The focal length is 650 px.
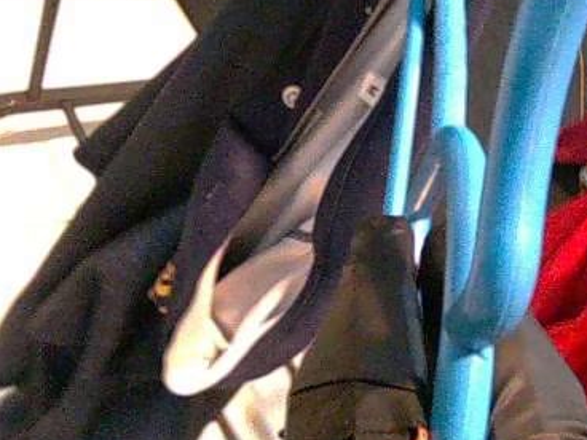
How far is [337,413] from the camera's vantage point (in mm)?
63

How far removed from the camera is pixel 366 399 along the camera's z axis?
2.45 inches

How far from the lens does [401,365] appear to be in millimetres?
65

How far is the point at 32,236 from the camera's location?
34.67 inches

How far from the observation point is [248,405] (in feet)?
2.776

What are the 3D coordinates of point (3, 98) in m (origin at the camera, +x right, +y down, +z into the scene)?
(-0.356, -0.153, 0.820)

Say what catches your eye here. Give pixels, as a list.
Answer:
- blue hanger (461, 324)

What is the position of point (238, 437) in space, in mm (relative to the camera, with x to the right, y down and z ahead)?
(-65, 263, 817)

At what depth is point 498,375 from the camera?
6.5cm

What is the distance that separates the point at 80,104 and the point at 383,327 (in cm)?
88.4

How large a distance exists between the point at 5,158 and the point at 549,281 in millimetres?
777

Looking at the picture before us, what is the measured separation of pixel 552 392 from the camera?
0.204 feet

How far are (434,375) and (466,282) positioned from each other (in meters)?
0.012

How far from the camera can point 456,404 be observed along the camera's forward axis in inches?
2.40
